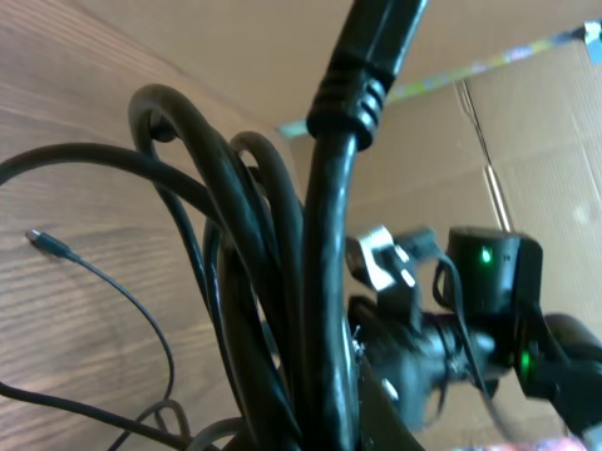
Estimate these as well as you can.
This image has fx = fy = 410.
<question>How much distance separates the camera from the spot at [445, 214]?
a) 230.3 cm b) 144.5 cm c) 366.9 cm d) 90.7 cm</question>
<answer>d)</answer>
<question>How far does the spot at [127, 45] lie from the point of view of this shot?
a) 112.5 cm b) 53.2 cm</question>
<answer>b)</answer>
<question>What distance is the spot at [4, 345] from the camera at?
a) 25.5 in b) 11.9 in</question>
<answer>b)</answer>
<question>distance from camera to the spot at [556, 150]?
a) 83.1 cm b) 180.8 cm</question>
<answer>a)</answer>
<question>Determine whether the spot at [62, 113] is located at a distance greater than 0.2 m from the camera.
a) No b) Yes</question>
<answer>b)</answer>
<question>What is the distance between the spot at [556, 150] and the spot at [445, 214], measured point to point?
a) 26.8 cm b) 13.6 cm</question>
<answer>a)</answer>
